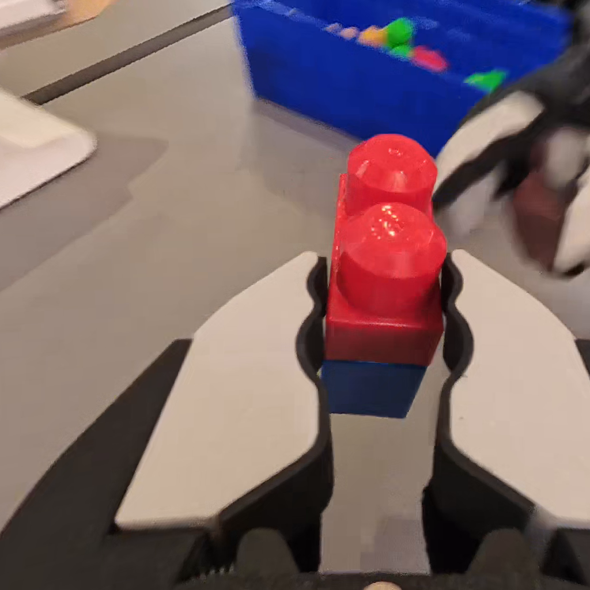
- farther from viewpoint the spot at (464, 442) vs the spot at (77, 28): the spot at (77, 28)
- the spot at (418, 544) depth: 9.6 inches
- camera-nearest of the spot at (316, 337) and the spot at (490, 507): the spot at (490, 507)
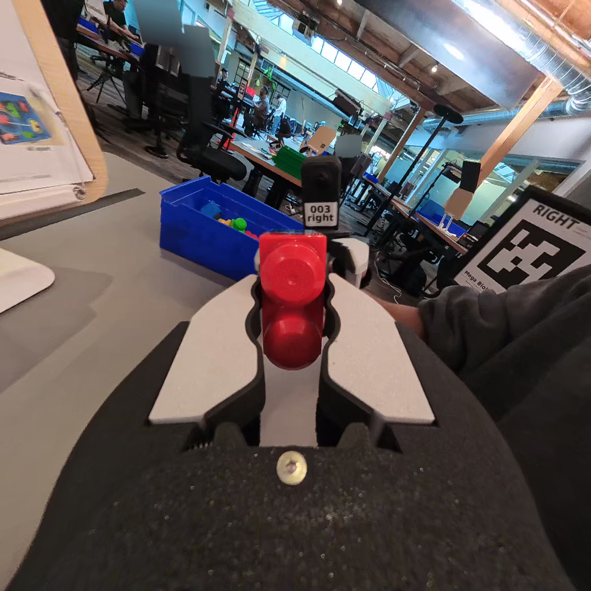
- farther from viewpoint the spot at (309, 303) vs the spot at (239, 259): the spot at (239, 259)
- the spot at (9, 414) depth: 7.9 inches
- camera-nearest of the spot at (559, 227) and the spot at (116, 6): the spot at (559, 227)
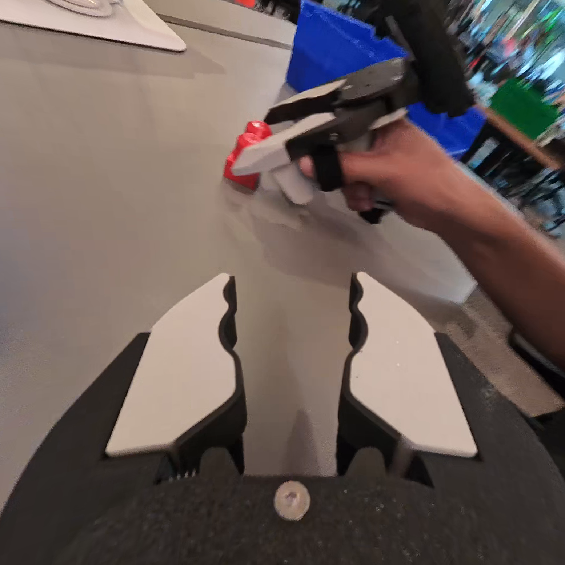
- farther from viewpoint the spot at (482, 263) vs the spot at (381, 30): the spot at (381, 30)
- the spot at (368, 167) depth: 9.2 inches
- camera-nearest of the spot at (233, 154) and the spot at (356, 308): the spot at (356, 308)
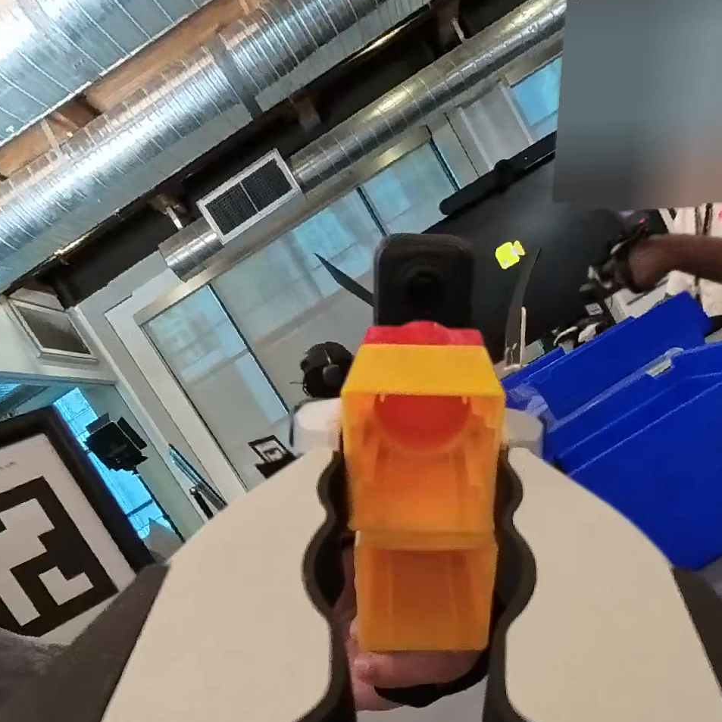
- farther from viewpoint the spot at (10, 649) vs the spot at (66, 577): the spot at (66, 577)
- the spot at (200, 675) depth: 2.8 inches
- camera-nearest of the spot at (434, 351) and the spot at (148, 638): the spot at (148, 638)
